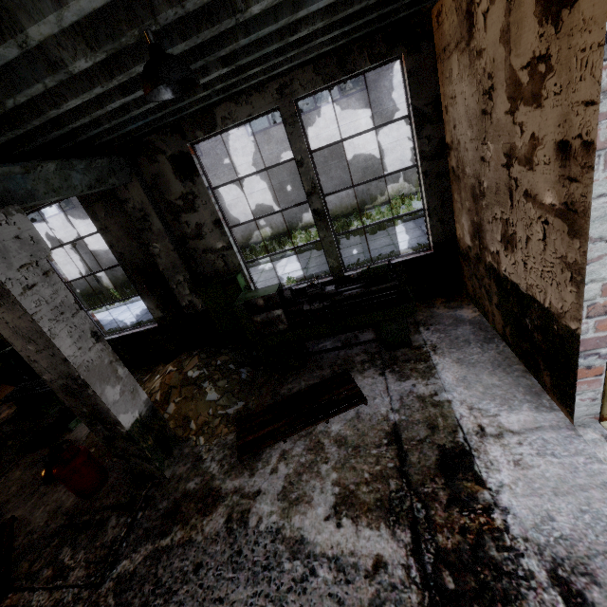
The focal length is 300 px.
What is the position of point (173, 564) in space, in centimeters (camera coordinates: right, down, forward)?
(-144, 289, 336)

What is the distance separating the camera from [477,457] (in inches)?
129

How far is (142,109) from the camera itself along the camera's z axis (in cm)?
380

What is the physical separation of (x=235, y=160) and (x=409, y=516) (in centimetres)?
1531

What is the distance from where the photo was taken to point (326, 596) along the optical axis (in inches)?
106

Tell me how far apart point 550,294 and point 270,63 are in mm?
4235

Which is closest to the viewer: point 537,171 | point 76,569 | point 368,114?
point 537,171

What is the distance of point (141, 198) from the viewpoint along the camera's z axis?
5.59 metres

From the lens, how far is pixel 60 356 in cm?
346

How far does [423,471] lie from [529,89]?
3810 mm

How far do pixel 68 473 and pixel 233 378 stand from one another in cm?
266

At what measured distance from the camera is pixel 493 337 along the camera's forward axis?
4754 millimetres

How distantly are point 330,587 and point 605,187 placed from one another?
12.9 feet

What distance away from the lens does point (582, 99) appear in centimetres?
208

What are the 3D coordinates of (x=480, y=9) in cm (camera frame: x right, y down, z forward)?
(176, -293, 302)

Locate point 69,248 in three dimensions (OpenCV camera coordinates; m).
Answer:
(-13.67, -3.19, 17.75)

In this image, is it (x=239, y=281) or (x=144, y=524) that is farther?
(x=239, y=281)

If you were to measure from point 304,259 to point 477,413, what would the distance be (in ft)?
28.3

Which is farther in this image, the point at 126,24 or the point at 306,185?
the point at 306,185

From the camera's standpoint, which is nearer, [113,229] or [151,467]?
[151,467]

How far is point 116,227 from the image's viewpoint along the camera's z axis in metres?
6.15

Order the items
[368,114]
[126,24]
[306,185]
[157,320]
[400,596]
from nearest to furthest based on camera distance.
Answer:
[126,24], [400,596], [306,185], [157,320], [368,114]

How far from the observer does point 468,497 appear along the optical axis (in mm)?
2996
